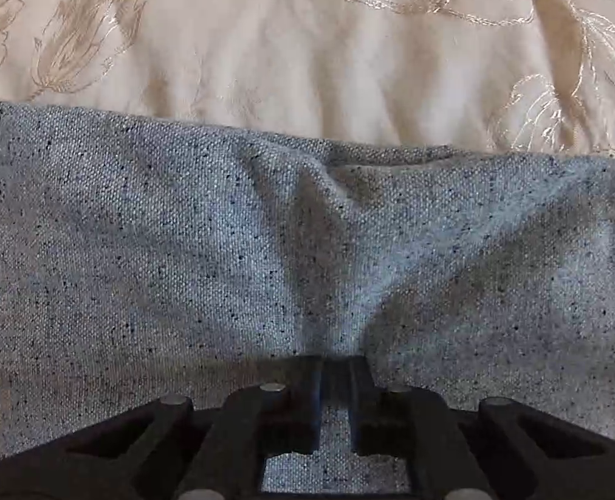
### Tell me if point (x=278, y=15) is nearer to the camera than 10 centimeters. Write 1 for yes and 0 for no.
0

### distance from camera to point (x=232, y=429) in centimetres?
around 8.2 centimeters

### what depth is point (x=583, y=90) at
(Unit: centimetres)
around 16.0 centimeters

